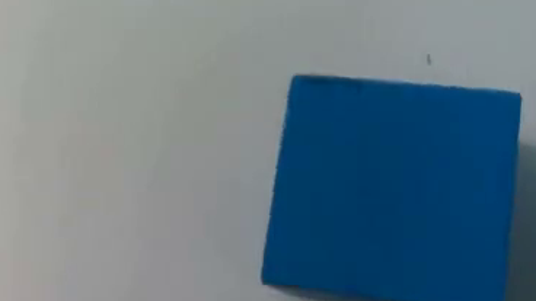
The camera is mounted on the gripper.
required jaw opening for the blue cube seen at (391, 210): 4.8 cm
